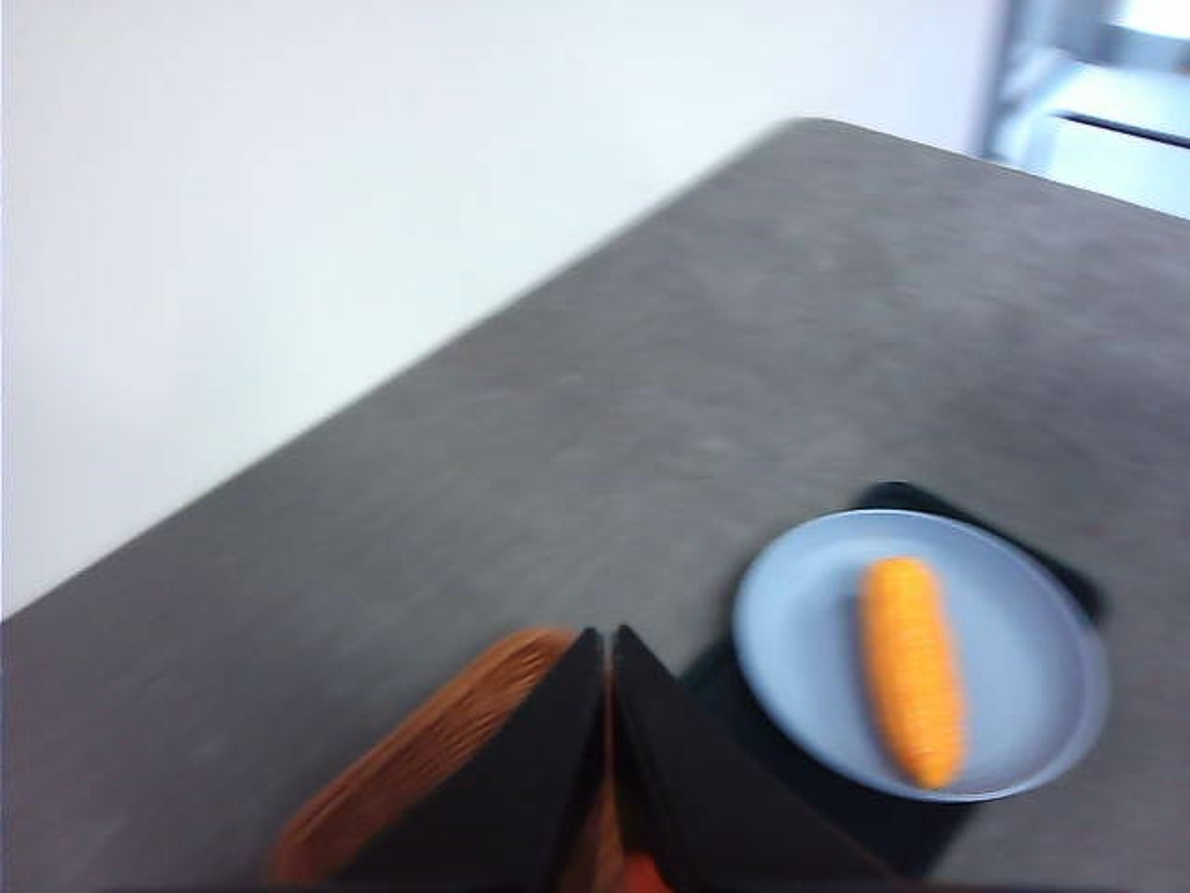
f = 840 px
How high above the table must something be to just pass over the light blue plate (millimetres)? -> 29 millimeters
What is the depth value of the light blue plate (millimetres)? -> 516 millimeters
